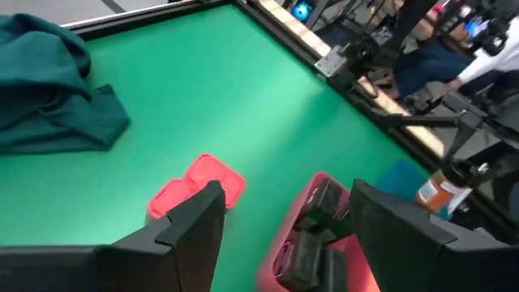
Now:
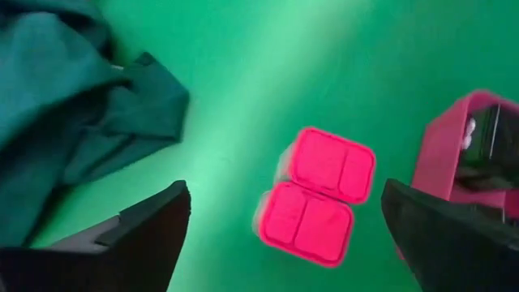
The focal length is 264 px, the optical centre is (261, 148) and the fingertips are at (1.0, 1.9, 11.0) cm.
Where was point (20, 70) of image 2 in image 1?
[13, 55]
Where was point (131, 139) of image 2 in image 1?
[70, 135]
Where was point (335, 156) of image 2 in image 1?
[218, 174]
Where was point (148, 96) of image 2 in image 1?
[99, 110]
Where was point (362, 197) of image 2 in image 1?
[229, 203]
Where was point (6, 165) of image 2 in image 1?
out of view
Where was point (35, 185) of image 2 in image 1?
out of view
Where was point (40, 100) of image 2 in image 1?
[19, 76]
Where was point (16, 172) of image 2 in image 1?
out of view
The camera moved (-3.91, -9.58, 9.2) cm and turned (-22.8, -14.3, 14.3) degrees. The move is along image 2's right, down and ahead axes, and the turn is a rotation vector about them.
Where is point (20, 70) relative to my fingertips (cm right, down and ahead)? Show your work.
Same point in image 1: (13, 55)
Lens distortion: small
Corrected for the turn = (13, 55) rotated by (22.8, 14.3, -14.3) degrees = (59, 9)
Shift in y = 9 - 70 = -61 px
Pixels from centre = 9 - 148 = -139 px
Depth = (focal length * move down - pixels from centre * move ahead) / shift = (264 * (-9.58) - (-139) * 9.2) / (-61) = (-2529.12 - (-1278.8)) / (-61) = -1250.32 / (-61) = 20.5 cm
Right of the camera ≈ -19.0 cm
Down from the camera ≈ -6.1 cm
Offset = (right, down, depth) - fingertips = (-19.0, -6.1, 20.5) - (1.0, 1.9, 11.0) = (-20.0, -8.0, 9.5) cm
Is that point where the fingertips would close? no
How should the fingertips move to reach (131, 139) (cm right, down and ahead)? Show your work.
Same point in image 1: (70, 135)
Lens distortion: small
Corrected for the turn = (70, 135) rotated by (22.8, 14.3, -14.3) degrees = (138, 71)
Shift in y = 71 - 139 = -68 px
Pixels from centre = 71 - 148 = -77 px
Depth = (focal length * move down - pixels from centre * move ahead) / shift = (264 * (-9.58) - (-77) * 9.2) / (-68) = (-2529.12 - (-708.4)) / (-68) = -1820.72 / (-68) = 26.8 cm
Right of the camera = (x - centre x) * depth / focal length = (131 - 261) * 26.8 / 264 = -13.2 cm
Down from the camera = (y - centre y) * depth / focal length = (139 - 148) * 26.8 / 264 = -0.9 cm
Offset = (right, down, depth) - fingertips = (-13.2, -0.9, 26.8) - (1.0, 1.9, 11.0) = (-14.2, -2.8, 15.8) cm
Is that point where the fingertips would close? no
